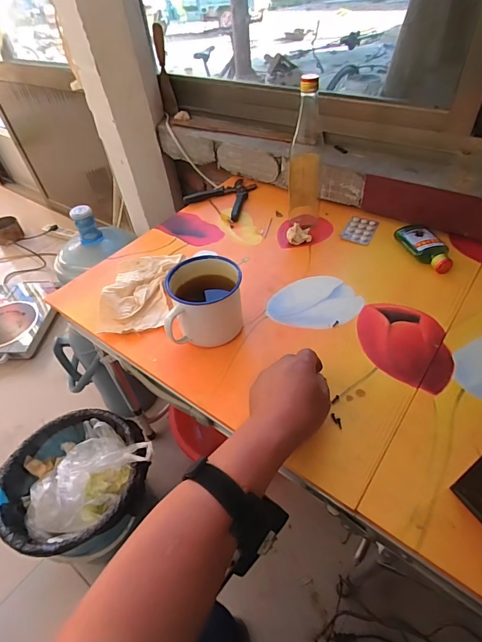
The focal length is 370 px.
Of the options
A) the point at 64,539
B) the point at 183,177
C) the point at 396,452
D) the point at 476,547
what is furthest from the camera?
the point at 183,177

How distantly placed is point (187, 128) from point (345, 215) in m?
0.482

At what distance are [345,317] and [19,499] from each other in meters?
0.726

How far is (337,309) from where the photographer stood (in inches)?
23.13

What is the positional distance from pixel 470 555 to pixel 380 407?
164mm

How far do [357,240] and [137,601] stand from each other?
65.0 centimetres

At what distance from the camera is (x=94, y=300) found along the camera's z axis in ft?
2.065

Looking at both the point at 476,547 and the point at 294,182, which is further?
the point at 294,182

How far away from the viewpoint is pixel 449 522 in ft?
1.188

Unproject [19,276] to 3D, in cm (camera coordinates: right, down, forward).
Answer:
(-99.9, -20.2, 166.7)

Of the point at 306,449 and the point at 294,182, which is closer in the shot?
the point at 306,449

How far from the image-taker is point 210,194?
865mm

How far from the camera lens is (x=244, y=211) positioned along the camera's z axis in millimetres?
813

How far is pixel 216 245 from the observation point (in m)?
0.740

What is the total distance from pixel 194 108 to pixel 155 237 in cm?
45.0

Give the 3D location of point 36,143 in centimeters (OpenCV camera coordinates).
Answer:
(-132.8, -115.3, 240.0)

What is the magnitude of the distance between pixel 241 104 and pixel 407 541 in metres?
0.962

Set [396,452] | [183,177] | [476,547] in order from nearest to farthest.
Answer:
[476,547] → [396,452] → [183,177]

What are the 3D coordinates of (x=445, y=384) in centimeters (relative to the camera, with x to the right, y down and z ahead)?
(25.8, 8.0, 46.6)

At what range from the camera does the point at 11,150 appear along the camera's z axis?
1997 millimetres

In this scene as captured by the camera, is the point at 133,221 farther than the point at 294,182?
Yes

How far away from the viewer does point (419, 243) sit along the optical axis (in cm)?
64.7

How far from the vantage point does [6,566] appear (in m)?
0.939
